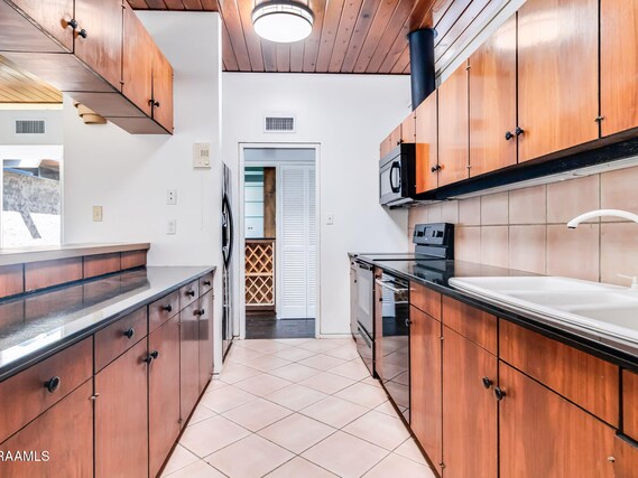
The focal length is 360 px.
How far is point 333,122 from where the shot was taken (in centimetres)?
358

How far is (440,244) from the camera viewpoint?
2.69m

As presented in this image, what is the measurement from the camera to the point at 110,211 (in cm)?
256

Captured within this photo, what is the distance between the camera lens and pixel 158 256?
2.57 metres

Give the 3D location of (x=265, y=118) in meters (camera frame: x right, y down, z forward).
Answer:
(-0.52, -1.17, 3.51)

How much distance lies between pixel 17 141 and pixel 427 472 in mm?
5145

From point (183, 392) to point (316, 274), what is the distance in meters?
1.97

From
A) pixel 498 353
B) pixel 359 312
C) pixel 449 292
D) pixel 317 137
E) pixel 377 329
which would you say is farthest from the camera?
pixel 317 137

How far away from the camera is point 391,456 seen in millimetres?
1719

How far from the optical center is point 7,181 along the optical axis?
4.15 metres

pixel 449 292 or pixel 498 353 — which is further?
pixel 449 292

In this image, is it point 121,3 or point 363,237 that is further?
point 363,237

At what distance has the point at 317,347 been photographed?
10.9 feet

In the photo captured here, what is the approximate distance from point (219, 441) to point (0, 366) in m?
1.45

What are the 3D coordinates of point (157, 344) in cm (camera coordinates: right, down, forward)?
(-66, 43, 146)

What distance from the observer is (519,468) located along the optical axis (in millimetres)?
965

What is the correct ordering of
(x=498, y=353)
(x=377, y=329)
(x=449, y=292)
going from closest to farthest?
(x=498, y=353) → (x=449, y=292) → (x=377, y=329)

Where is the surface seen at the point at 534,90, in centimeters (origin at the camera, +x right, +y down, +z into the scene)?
(76, -53, 131)

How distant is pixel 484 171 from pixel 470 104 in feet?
1.20

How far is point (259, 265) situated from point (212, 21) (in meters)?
2.86

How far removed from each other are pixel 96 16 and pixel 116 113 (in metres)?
0.63

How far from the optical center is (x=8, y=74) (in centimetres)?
317

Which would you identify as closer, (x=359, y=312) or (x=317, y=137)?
(x=359, y=312)
